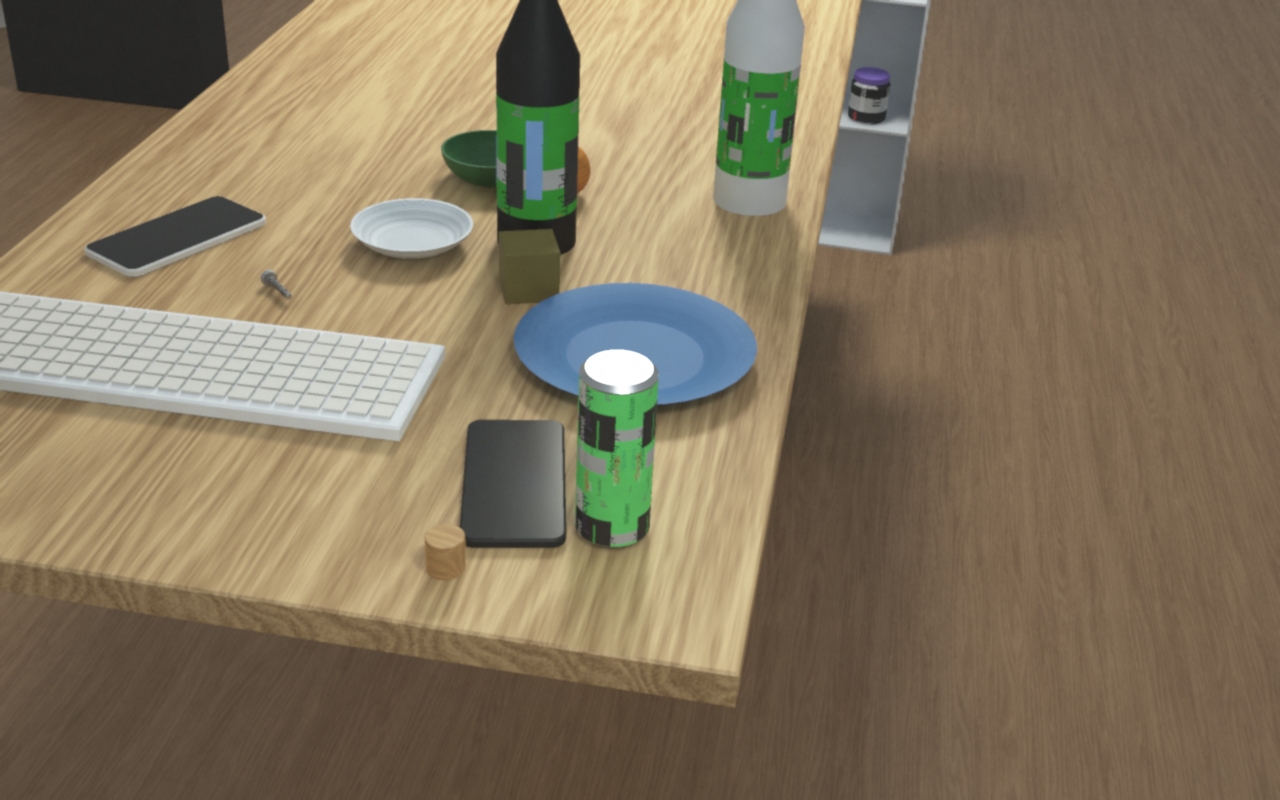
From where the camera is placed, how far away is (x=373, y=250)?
55.71 inches

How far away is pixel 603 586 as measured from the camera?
1010mm

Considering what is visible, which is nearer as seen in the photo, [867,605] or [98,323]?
[98,323]

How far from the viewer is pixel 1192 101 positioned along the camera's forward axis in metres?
4.009

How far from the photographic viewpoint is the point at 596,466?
1.007 metres

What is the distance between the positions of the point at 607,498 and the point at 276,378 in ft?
1.060

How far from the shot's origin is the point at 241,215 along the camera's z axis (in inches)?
56.97

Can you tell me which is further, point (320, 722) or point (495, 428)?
point (320, 722)

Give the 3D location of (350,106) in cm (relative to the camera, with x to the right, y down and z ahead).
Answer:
(-33.2, -33.7, 171.9)

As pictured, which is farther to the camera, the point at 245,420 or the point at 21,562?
the point at 245,420

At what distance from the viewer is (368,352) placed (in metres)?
1.223

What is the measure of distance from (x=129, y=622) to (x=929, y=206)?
2.012m

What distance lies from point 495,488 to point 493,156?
60.2cm

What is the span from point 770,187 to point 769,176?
0.49 inches

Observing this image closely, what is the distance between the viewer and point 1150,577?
7.394 ft

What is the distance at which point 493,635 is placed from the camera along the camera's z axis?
3.162 feet

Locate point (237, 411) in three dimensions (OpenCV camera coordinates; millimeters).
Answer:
(-310, 9, 1152)

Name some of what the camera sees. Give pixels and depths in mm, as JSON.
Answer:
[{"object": "bolt", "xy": [272, 280], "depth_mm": 1335}, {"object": "can", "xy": [615, 448], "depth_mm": 995}]
